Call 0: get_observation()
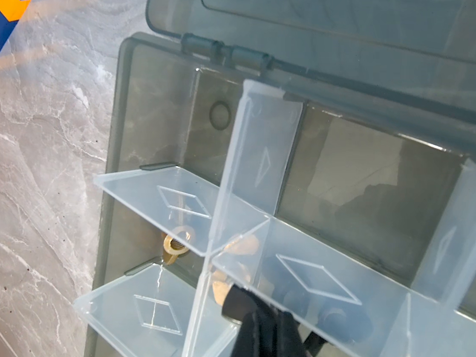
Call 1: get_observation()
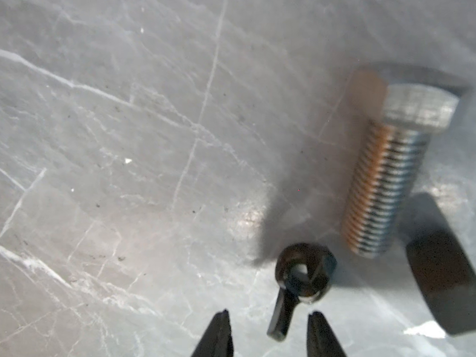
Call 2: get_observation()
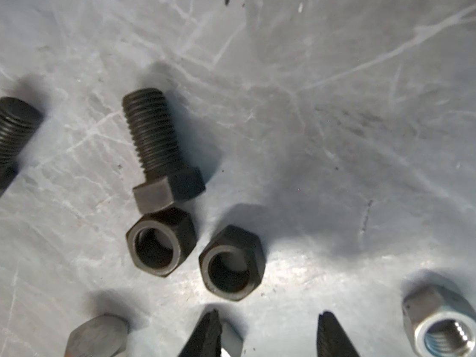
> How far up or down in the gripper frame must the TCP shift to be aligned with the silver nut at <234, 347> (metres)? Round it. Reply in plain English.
Looking through the wrist camera, the vertical separation between the gripper's forward line and the silver nut at <234, 347> is 0.04 m down.
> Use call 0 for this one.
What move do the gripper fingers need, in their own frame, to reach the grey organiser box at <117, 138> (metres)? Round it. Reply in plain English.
Getting the fingertips onto the grey organiser box at <117, 138> requires moving 0.07 m left, 0.03 m up and 0.07 m forward.
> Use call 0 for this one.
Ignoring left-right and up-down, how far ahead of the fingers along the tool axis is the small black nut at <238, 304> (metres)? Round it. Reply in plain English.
Along the tool axis, the small black nut at <238, 304> sits beyond the tool tip by 0.01 m.
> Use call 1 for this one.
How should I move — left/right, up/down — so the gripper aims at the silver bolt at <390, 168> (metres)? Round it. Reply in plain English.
Aligning the claw with the silver bolt at <390, 168> in the tool frame takes 0.03 m right and 0.05 m up.
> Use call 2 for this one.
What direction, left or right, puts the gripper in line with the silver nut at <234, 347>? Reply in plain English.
To center on the silver nut at <234, 347>, the arm must translate left.
